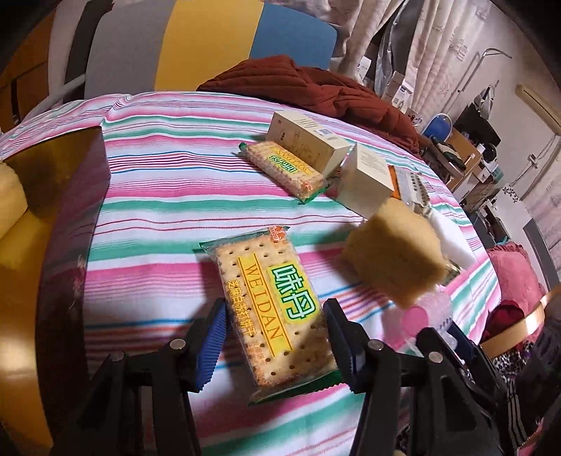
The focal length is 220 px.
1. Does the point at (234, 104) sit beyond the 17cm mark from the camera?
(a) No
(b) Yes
b
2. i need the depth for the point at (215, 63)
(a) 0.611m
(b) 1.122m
a
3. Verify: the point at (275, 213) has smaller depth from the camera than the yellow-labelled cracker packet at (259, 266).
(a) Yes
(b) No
b
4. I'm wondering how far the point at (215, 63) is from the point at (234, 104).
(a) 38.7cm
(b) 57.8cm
b
